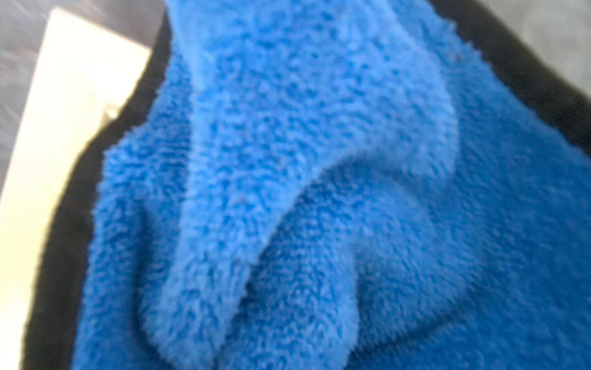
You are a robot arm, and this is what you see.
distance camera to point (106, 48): 9.1 cm
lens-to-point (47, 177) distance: 9.0 cm
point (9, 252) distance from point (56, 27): 7.0 cm
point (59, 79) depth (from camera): 9.0 cm
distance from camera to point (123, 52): 9.1 cm
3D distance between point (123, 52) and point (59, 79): 2.2 cm
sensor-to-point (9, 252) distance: 9.1 cm
